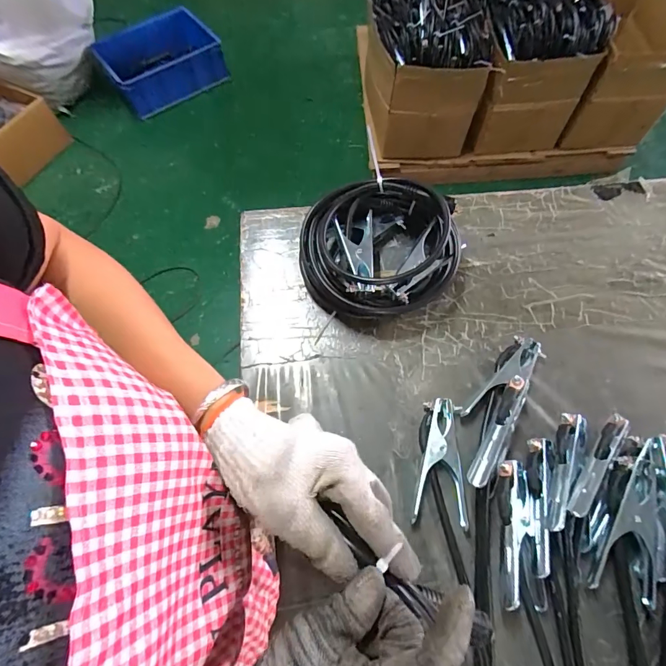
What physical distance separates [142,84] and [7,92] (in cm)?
53.5

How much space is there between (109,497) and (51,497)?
0.077ft

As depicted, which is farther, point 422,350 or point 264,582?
point 422,350

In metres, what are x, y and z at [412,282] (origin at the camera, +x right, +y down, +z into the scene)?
(0.098, -0.063, 0.493)

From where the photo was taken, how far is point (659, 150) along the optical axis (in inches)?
57.99

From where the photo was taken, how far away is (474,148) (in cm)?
138.5

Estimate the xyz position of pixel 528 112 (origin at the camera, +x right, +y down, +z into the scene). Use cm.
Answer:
(61.7, -69.9, 123.9)

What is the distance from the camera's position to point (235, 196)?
1.592m

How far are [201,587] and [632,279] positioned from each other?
0.612 metres

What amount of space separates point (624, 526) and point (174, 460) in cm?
42.7

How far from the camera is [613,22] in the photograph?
3.427 feet

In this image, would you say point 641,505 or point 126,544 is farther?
point 641,505

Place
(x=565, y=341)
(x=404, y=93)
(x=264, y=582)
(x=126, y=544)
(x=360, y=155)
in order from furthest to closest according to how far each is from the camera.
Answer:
(x=360, y=155) → (x=404, y=93) → (x=565, y=341) → (x=264, y=582) → (x=126, y=544)

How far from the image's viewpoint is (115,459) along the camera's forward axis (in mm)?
195

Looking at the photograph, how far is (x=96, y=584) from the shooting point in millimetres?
175

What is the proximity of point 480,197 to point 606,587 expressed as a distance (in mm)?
507

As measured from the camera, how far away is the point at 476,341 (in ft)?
1.693

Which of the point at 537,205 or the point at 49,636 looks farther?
the point at 537,205

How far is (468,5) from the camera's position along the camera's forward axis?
42.88 inches

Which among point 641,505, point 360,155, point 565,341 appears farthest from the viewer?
point 360,155

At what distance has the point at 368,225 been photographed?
1.792ft

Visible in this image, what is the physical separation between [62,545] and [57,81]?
2.295 m

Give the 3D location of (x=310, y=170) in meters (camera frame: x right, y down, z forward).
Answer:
(-0.092, -0.671, 1.656)
